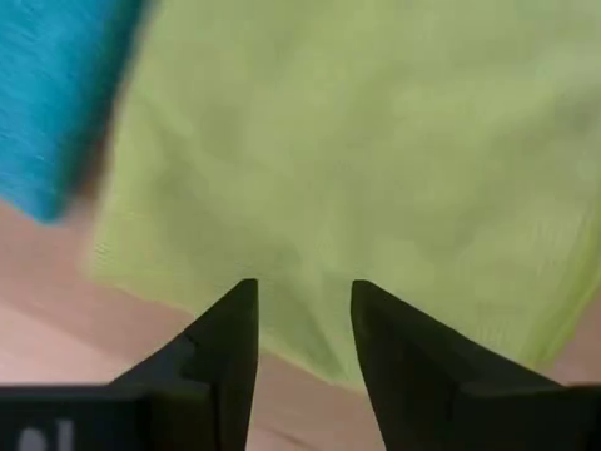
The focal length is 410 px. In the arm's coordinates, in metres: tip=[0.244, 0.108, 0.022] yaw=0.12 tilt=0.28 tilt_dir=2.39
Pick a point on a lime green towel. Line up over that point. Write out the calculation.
Lime green towel: pixel (400, 150)
Where the gripper would land: (321, 267)
Gap right in the picture ≈ 0.025 m
Gap up in the picture ≈ 0.039 m
Picture right, in the arm's axes = (cos(yaw), sin(yaw)) = (cos(0.12), sin(0.12)) = (0.993, 0.120)
Picture up, in the arm's axes = (-sin(yaw), cos(yaw)) = (-0.120, 0.993)
Move = gap right · picture right + gap up · picture up = 0.025 · (0.993, 0.120) + 0.039 · (-0.120, 0.993) = (0.020, 0.042) m
Goal = tip + move = (0.244, 0.108) + (0.020, 0.042) = (0.264, 0.150) m
Length of the move = √(0.020² + 0.042²) = 0.047 m
Already lined up (within 0.02 m)? 0.047 ≥ 0.02, so no
